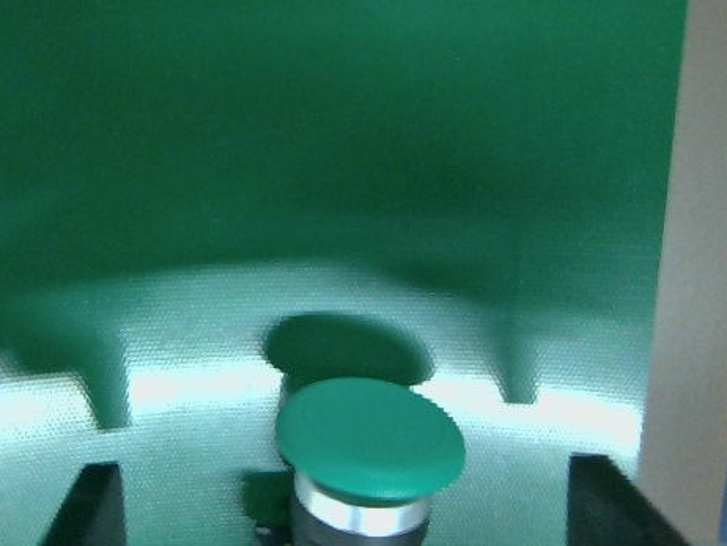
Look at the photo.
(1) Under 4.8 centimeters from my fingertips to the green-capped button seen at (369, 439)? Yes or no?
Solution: yes
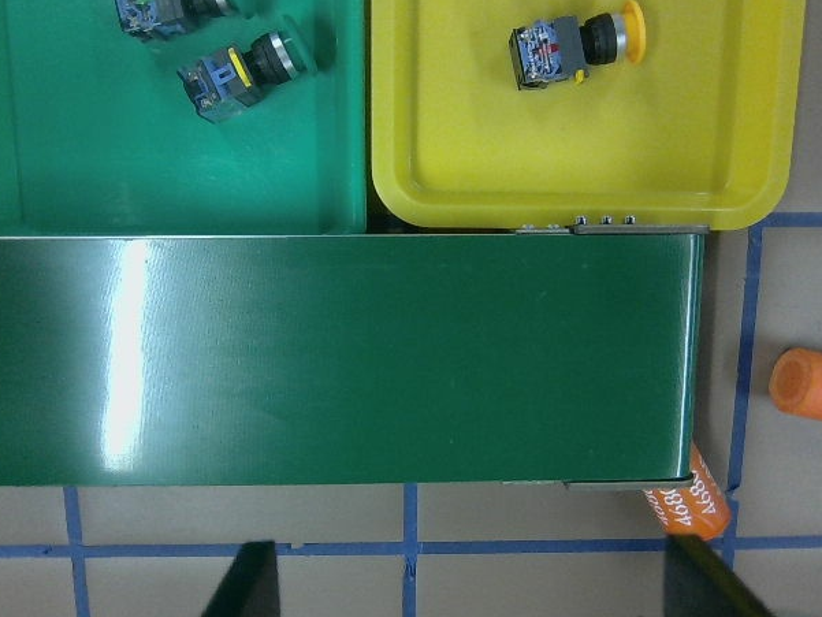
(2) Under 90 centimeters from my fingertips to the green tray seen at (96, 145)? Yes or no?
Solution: yes
